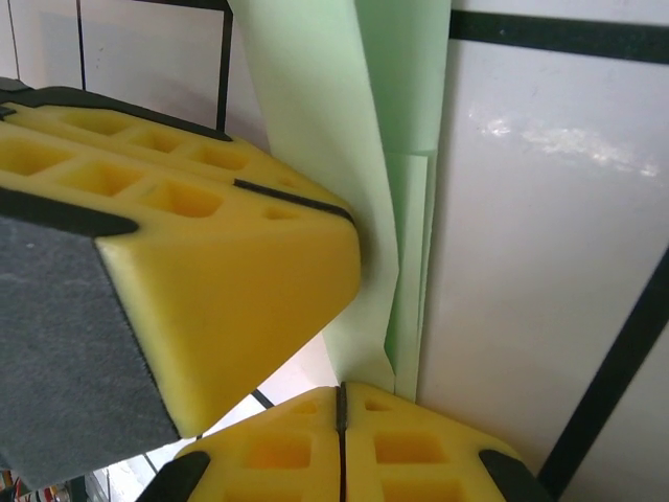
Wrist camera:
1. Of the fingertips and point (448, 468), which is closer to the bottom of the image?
point (448, 468)
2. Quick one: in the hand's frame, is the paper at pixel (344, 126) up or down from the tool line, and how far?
6.0cm up
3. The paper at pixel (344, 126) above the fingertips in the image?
yes
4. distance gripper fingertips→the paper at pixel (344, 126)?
6.1cm
